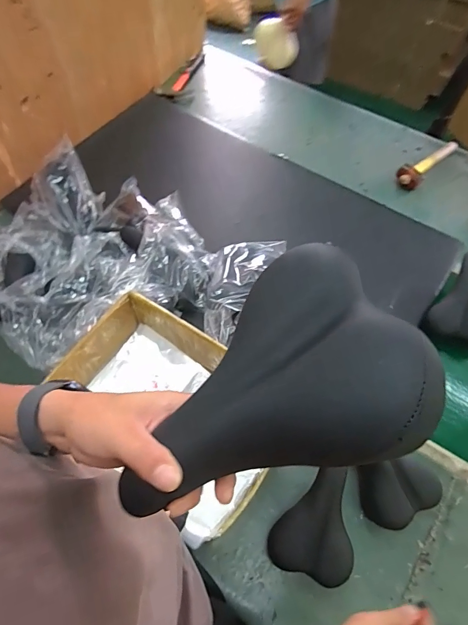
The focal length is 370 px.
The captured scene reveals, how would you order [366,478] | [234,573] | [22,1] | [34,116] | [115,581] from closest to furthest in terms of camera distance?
[115,581]
[234,573]
[366,478]
[22,1]
[34,116]

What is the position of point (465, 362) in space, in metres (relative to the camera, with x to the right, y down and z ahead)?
(0.724, 0.167, 1.154)

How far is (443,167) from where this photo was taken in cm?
130.2

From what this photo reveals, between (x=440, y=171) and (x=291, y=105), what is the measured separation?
1.911 ft

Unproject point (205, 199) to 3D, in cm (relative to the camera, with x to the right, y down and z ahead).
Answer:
(-10.1, -37.3, 135.7)

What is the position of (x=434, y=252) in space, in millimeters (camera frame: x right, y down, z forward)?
(582, -160, 1123)

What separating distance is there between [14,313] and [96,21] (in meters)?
0.885

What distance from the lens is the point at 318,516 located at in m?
0.678

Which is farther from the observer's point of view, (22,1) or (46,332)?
(22,1)

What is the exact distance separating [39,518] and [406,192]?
4.415ft

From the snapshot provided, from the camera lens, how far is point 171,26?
4.626ft

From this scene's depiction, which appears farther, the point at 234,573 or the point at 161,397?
the point at 234,573

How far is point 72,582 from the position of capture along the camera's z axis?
0.226 meters

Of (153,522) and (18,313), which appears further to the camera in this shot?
(18,313)

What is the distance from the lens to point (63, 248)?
1.016 m

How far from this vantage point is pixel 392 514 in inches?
28.06

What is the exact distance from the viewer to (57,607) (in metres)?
0.201

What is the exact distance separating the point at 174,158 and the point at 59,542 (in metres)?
1.294

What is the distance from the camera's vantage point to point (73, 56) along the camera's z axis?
1168 millimetres

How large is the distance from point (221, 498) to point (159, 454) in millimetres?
63

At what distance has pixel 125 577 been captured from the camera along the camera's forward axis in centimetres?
27.5

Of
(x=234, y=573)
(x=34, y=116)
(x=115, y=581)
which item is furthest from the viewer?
(x=34, y=116)

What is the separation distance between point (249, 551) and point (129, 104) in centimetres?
144.6
